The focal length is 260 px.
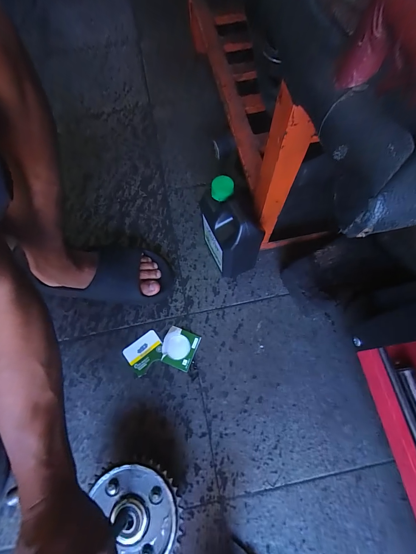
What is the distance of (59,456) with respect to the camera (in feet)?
0.947

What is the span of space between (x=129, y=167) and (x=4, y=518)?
703 mm

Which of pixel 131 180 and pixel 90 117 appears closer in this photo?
pixel 131 180

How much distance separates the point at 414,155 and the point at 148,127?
0.674 meters

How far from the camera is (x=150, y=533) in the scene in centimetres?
35.2

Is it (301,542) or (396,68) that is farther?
(301,542)

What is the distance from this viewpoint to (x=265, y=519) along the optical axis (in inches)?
15.58

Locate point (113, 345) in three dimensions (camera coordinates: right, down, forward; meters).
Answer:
(-0.179, 0.129, 0.498)

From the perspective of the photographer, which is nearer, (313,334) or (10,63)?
(10,63)

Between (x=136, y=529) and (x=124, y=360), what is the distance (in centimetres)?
23.5

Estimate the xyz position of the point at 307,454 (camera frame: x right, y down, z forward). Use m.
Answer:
(0.160, 0.285, 0.422)

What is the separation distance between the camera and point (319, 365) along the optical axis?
0.468m

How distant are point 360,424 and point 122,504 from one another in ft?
1.249

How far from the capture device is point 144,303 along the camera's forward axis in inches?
20.26

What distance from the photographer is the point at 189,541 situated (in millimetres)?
391

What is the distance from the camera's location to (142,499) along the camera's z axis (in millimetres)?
365

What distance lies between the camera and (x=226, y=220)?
15.91 inches

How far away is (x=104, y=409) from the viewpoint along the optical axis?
460 mm

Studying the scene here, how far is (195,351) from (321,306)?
0.240 metres

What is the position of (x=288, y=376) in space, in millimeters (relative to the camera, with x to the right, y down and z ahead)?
(142, 176, 464)

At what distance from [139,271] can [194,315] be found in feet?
0.454

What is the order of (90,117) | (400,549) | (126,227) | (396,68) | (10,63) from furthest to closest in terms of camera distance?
(90,117) → (126,227) → (400,549) → (10,63) → (396,68)

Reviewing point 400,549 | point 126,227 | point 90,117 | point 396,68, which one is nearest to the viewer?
point 396,68
